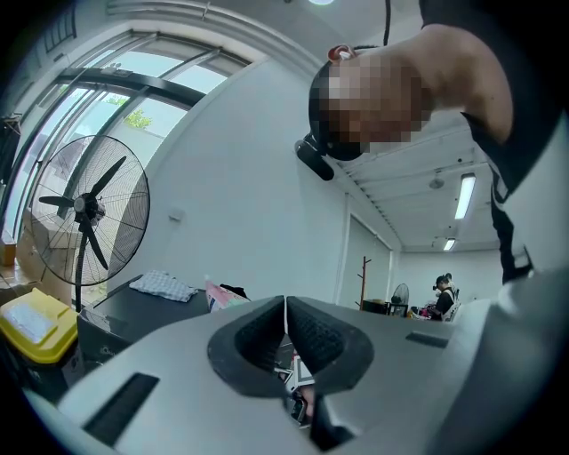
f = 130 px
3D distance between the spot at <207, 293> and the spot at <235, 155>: 1204 millimetres
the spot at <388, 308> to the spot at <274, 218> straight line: 3150 millimetres
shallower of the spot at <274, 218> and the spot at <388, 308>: the spot at <274, 218>
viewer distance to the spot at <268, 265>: 1284 millimetres
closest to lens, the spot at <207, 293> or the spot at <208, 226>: the spot at <207, 293>
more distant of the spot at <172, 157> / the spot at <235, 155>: the spot at <235, 155>
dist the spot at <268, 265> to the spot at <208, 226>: 664 millimetres
